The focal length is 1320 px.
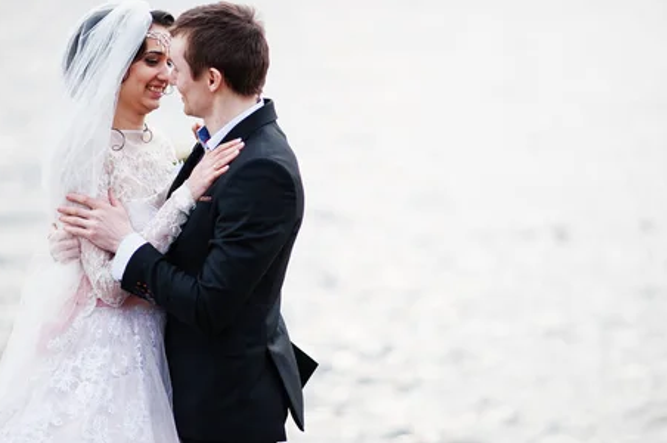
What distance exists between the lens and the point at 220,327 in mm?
3446

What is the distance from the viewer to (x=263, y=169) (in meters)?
3.43

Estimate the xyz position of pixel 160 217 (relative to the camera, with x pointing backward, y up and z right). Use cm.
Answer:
(-356, 1, -47)

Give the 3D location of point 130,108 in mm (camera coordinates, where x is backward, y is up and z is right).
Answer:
(-3778, 322, -580)

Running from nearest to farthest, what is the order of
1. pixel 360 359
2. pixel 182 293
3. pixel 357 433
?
pixel 182 293
pixel 357 433
pixel 360 359

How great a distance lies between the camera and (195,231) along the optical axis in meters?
3.52

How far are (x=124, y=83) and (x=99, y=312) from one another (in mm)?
645

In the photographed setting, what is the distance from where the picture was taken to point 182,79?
3494mm

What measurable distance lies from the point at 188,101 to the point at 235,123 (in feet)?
0.46

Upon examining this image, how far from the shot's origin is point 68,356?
362 cm

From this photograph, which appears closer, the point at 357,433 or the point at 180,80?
the point at 180,80

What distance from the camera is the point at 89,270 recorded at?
11.8ft

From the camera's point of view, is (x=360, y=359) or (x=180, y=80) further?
(x=360, y=359)

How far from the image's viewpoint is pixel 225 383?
3.54m

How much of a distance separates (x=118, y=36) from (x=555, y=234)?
31.7 ft

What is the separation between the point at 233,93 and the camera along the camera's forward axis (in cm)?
352

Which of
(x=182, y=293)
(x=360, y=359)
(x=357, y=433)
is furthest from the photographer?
(x=360, y=359)

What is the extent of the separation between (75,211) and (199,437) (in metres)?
0.70

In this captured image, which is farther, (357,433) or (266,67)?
(357,433)

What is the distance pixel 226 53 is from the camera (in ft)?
11.2

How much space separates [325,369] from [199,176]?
15.7ft

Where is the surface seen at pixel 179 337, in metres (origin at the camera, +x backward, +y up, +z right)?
(-3.63, -0.32, -0.42)

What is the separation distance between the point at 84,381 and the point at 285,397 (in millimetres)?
550
